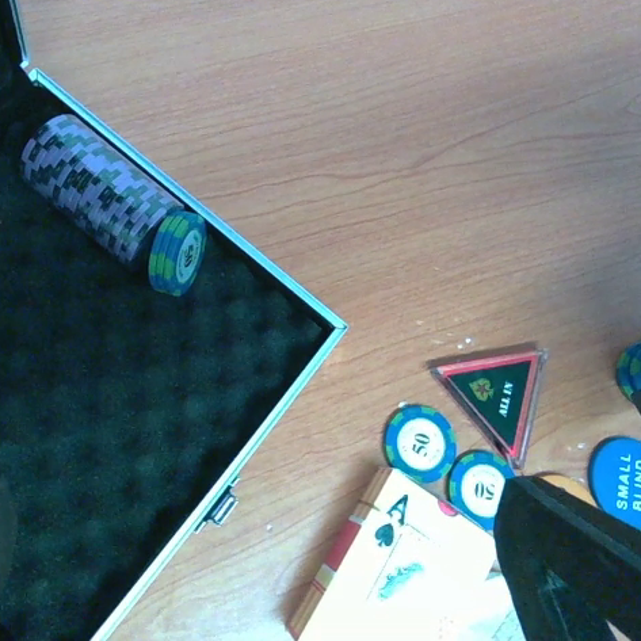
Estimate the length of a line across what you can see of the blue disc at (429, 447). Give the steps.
True size: about 4.0 cm
Opposite edges: (389, 423), (452, 461)
Apparent size = sqrt((452 - 389)^2 + (461 - 423)^2) = 74 px
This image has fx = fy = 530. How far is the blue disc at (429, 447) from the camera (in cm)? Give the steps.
Depth = focal length * true size / apparent size = 530 * 4.0 / 74 = 28.6 cm
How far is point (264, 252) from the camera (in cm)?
29.4
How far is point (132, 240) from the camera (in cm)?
23.7
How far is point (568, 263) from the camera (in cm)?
32.0
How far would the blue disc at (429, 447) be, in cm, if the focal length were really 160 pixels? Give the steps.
Depth = focal length * true size / apparent size = 160 * 4.0 / 74 = 8.6 cm
